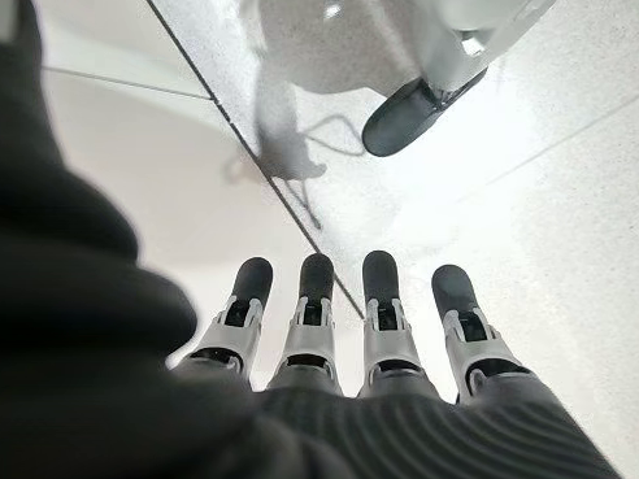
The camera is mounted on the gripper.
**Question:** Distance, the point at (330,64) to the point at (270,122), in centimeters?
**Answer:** ~11.1cm

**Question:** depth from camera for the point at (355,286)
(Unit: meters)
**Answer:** ~0.602m

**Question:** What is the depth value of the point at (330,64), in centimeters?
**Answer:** ~53.9cm

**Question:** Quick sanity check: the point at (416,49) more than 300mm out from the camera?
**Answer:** yes

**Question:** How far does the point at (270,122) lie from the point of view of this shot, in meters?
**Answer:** ~0.566m

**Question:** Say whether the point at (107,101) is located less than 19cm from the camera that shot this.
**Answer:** no

